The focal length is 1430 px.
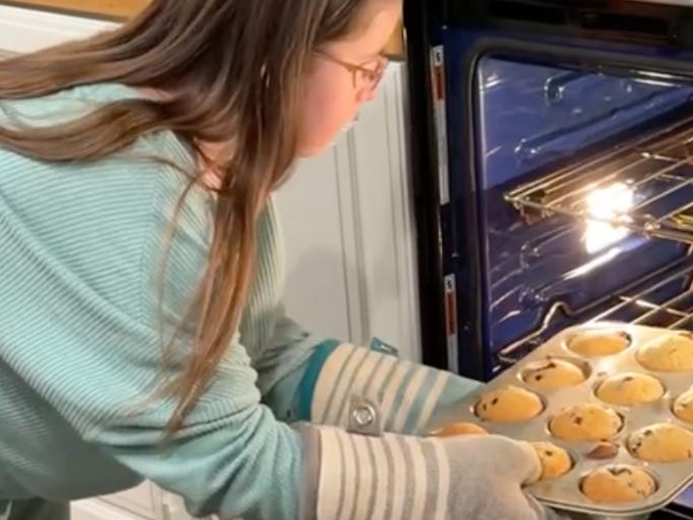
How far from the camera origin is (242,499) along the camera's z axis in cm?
96

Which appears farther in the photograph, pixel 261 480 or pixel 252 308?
pixel 252 308

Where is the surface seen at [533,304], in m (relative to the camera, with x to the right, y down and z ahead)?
(0.18, 0.04, 1.36)

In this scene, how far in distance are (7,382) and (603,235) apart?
2.01 ft

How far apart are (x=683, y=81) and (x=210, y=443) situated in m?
0.44

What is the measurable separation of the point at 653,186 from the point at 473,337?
0.78 ft

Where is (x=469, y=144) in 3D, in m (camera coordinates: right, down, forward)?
(0.11, -0.10, 1.22)

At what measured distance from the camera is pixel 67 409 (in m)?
0.94

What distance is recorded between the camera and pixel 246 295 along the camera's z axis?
104cm

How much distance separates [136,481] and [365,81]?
15.4 inches

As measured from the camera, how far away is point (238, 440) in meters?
0.96

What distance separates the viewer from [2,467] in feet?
3.60

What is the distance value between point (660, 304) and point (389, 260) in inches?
10.9

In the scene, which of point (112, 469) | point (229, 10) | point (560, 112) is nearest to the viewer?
point (229, 10)

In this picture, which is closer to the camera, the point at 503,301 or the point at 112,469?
the point at 112,469

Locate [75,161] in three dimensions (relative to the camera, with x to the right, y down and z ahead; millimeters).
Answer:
(-178, -64, 946)

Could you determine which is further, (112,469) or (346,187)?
(346,187)

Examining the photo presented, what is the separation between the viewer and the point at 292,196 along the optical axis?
1.46 m

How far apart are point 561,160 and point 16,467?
56 centimetres

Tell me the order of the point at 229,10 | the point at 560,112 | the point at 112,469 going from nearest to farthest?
the point at 229,10 → the point at 112,469 → the point at 560,112

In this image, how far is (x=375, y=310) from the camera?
1414 millimetres

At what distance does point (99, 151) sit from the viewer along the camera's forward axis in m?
0.94

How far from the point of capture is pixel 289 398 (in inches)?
47.8
